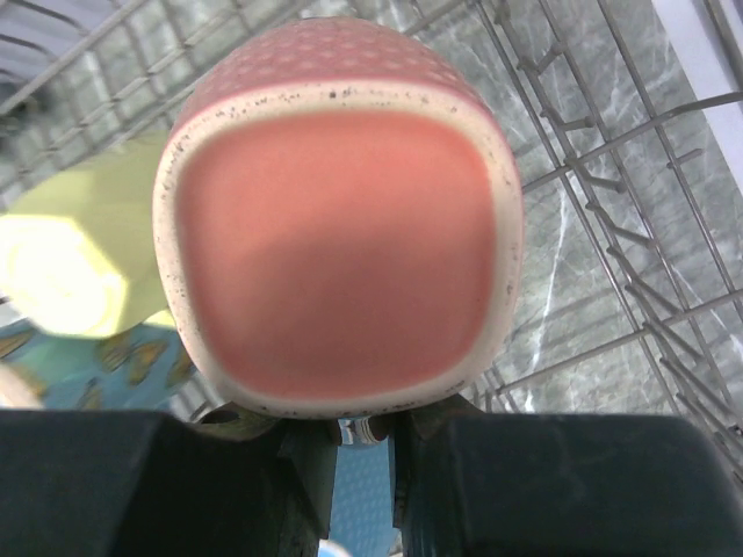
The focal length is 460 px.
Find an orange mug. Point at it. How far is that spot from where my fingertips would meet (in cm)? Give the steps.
Where the fingertips would meet: at (364, 332), depth ≈ 14.9 cm
Orange mug: at (339, 208), depth ≈ 7.1 cm
Forward = object depth − fingertip depth = 7.1 − 14.9 = -7.8 cm
Right of the fingertips ≈ -0.1 cm
Down from the fingertips ≈ -2.9 cm
Distance = √(forward² + right² + down²) = √((-7.8)² + (-0.1)² + (-2.9)²) = 8.3 cm
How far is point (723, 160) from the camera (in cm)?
27.6
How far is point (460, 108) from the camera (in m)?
0.067
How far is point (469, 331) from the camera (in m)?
0.077
